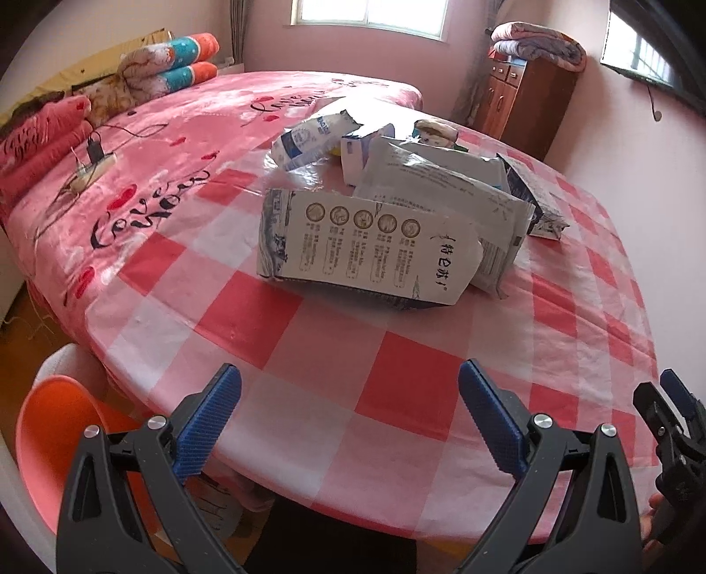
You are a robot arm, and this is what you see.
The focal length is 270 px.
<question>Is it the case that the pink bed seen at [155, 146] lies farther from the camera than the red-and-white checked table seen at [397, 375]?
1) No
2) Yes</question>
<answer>2) Yes</answer>
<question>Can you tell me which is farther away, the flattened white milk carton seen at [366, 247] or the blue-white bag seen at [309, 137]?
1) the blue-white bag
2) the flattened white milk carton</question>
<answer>1) the blue-white bag</answer>
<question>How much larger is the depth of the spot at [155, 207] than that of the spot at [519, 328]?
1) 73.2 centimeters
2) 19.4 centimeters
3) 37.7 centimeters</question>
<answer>2) 19.4 centimeters</answer>
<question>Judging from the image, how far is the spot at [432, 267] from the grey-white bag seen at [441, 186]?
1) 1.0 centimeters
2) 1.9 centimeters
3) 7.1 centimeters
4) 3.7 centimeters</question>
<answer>3) 7.1 centimeters</answer>
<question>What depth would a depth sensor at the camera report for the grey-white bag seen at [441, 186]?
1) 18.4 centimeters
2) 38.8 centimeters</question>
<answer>1) 18.4 centimeters</answer>
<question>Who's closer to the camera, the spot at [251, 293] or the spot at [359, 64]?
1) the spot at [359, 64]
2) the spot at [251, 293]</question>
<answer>2) the spot at [251, 293]</answer>
